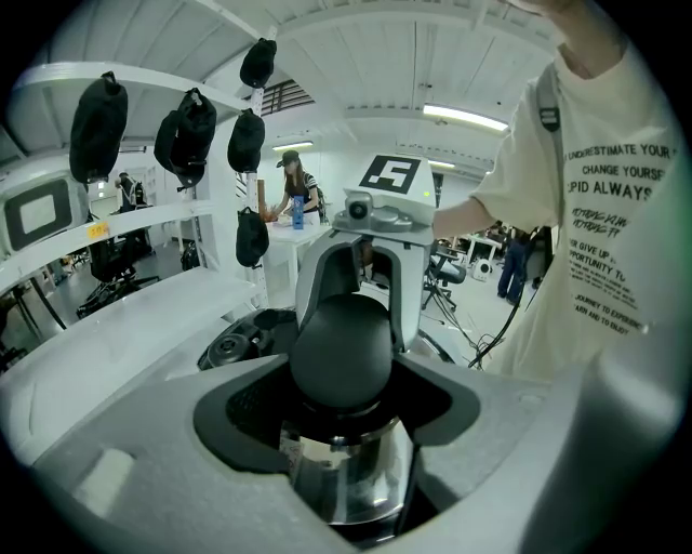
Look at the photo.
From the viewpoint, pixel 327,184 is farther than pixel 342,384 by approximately 13 feet.
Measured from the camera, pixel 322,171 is 13 feet away.
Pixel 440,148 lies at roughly 11 feet from the camera.
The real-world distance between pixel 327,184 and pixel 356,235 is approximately 15 feet.
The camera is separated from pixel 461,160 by 11 feet.
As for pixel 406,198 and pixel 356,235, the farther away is pixel 356,235.
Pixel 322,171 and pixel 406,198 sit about 15 feet from each other.
